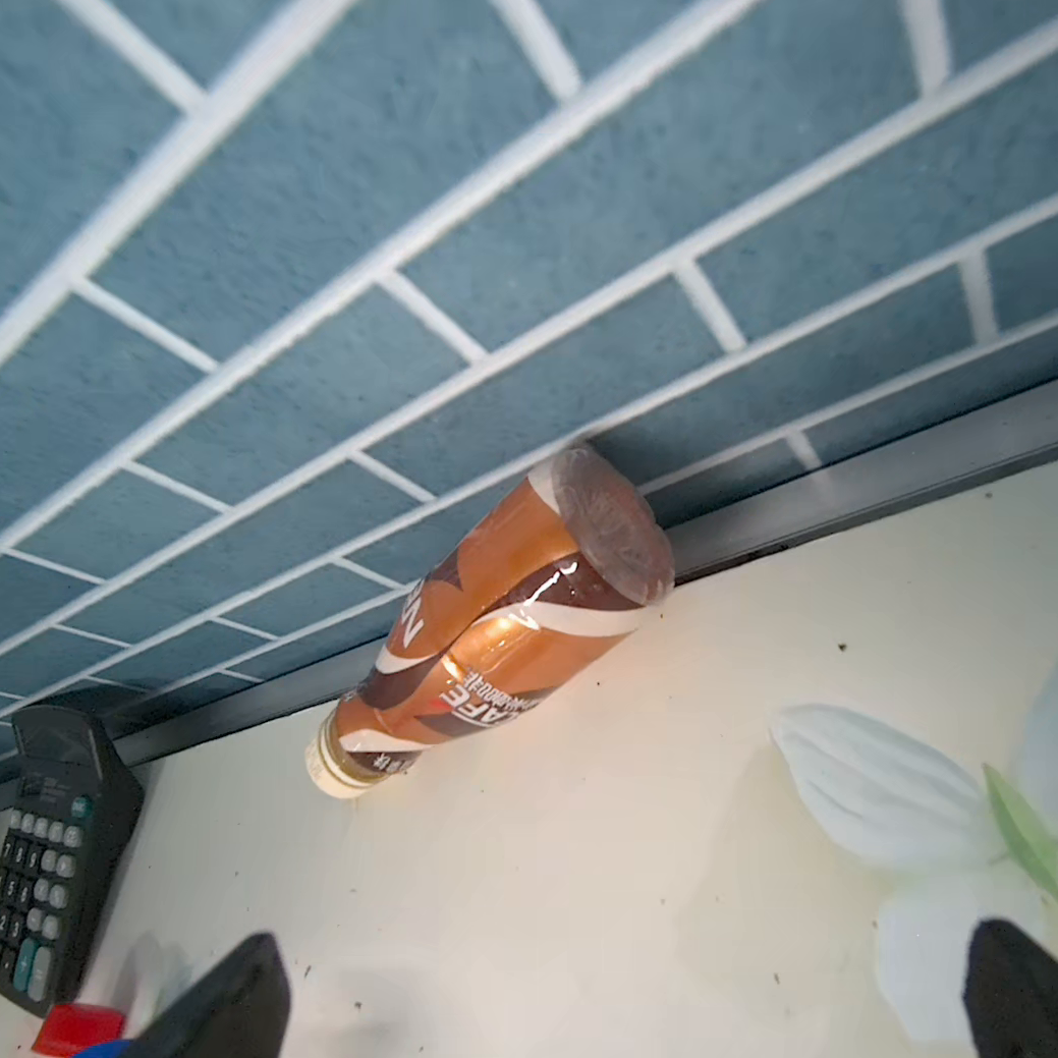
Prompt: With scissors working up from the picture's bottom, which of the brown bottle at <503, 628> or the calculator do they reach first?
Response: the calculator

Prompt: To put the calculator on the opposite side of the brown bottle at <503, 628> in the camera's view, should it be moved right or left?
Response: right

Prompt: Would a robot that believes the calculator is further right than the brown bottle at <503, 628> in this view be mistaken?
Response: yes

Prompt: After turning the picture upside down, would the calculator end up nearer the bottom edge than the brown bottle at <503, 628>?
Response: no

